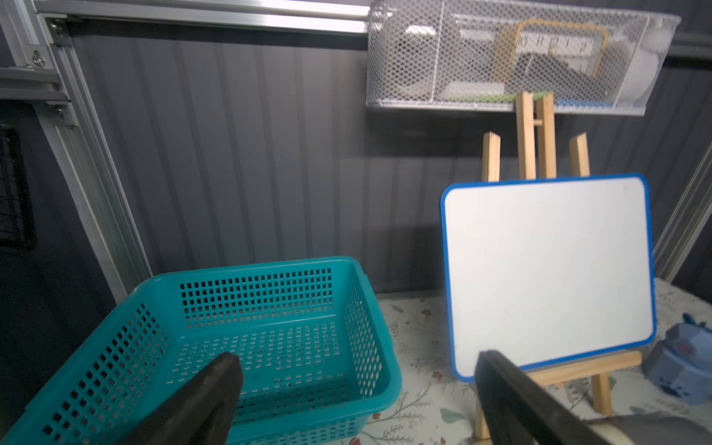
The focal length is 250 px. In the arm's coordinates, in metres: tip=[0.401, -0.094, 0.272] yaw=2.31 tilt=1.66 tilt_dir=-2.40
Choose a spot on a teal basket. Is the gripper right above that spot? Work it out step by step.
Teal basket: at (270, 327)
Where the gripper would land: below the image
Gap right in the image ~ -0.162 m
Gap up in the image ~ 0.279 m
Image right, in the arm's axes = (cos(yaw), sin(yaw)) = (cos(2.31), sin(2.31)) = (-0.674, 0.739)
Image up, in the arm's axes = (-sin(yaw), cos(yaw)) = (-0.739, -0.674)
Move = gap right * image right + gap up * image up = -0.162 * (-0.674, 0.739) + 0.279 * (-0.739, -0.674) = (-0.097, -0.308) m
Goal = tip + move = (0.401, -0.094) + (-0.097, -0.308) = (0.304, -0.402) m
Length of the move = sqrt((-0.097)**2 + (-0.308)**2) = 0.323 m
Lined up (within 0.02 m)? 0.323 >= 0.02, so no
